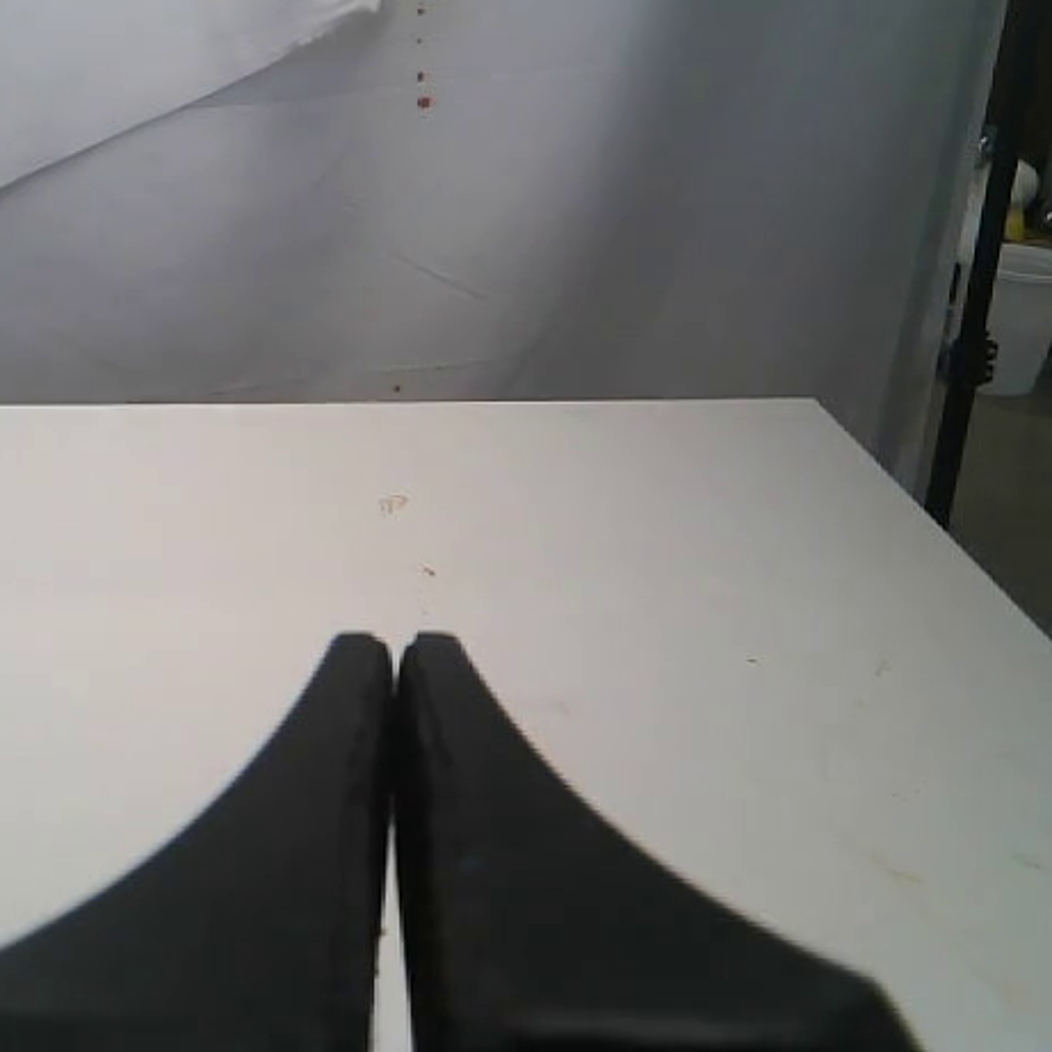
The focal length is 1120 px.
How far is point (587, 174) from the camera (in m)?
0.946
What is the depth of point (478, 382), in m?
1.018
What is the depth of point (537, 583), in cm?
52.6
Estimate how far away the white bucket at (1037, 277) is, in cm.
279.2
